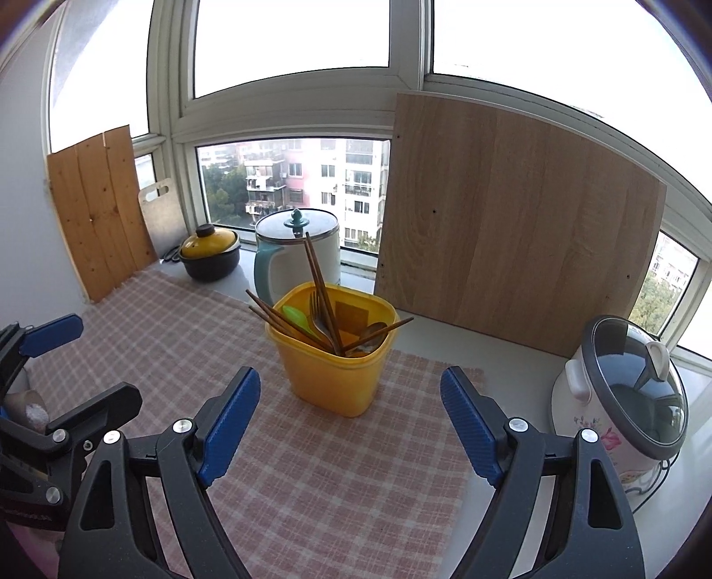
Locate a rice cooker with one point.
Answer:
(623, 401)

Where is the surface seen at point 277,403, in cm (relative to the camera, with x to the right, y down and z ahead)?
(-10.7, 15.6, 36.8)

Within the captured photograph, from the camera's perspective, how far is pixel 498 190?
377mm

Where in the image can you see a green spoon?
(296,316)

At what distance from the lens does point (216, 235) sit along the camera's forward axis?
23.69 inches

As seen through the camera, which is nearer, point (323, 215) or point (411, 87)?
point (411, 87)

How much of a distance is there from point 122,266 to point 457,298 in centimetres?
87.9

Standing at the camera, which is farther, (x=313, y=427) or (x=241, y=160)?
(x=241, y=160)

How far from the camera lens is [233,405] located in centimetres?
8.8

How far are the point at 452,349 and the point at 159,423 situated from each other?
20.05 inches

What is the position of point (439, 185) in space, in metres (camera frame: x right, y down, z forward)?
(0.150, -0.187, 0.416)

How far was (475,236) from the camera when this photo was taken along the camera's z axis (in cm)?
42.7

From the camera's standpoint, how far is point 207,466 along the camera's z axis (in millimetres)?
62

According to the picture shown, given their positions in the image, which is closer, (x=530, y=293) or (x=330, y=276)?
(x=530, y=293)

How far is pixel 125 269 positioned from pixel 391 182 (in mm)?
764

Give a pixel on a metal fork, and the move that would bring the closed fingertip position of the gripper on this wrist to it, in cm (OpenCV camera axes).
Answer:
(317, 312), offset (-4.6, -1.5, 24.3)

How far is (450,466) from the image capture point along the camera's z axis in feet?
0.94

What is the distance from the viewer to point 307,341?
13.68 inches

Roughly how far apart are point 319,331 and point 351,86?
44.7 cm

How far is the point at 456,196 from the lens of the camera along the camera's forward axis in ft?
1.35
